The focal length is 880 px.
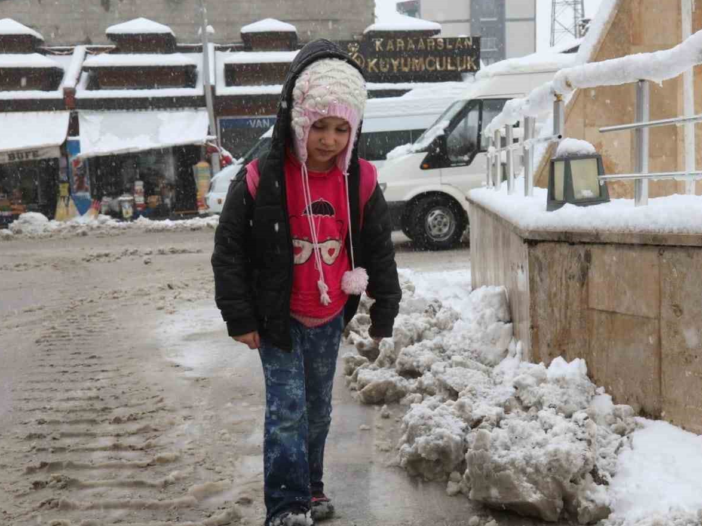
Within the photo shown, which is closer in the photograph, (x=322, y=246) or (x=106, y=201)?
(x=322, y=246)

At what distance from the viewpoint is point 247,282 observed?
3.32 metres

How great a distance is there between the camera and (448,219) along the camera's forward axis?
13608mm

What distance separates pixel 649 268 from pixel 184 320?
5.29m

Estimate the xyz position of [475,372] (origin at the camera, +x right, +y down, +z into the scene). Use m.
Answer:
(0.69, 0.61, 4.85)

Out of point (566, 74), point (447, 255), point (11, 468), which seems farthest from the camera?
point (447, 255)

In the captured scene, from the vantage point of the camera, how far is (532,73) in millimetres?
13485

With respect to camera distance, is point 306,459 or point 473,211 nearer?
point 306,459

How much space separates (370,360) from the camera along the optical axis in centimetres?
611

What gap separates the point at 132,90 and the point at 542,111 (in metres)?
25.1

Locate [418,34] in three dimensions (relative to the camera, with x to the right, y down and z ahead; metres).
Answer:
(2.40, -8.08, 31.17)

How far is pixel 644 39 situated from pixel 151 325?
560 centimetres

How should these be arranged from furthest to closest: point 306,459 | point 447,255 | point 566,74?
1. point 447,255
2. point 566,74
3. point 306,459

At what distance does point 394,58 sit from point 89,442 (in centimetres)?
2765

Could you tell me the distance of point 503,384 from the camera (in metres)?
4.64

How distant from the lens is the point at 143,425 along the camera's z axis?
4971 millimetres

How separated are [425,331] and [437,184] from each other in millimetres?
7688

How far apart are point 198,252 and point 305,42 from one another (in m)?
20.2

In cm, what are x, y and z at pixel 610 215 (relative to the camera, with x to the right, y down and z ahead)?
(130, -24, 435)

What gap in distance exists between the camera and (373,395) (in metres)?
5.29

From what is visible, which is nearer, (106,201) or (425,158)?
(425,158)

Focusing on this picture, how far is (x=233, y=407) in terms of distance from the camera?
5358mm

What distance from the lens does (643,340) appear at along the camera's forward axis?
4146 millimetres
